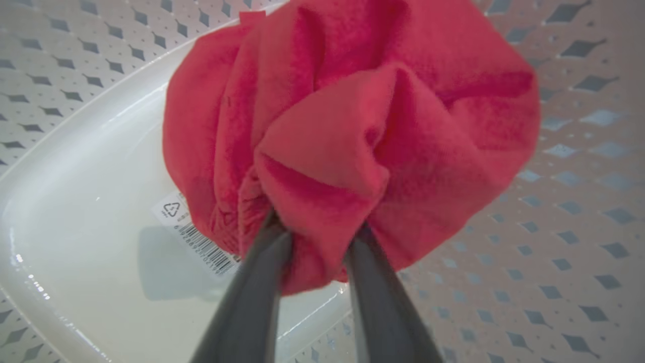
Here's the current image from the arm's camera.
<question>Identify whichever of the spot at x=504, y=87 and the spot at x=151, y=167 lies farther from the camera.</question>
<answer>The spot at x=151, y=167.</answer>
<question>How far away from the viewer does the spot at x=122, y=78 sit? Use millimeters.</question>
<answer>Approximately 120 millimetres.</answer>
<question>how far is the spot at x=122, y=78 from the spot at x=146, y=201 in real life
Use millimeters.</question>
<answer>Approximately 67 millimetres.</answer>
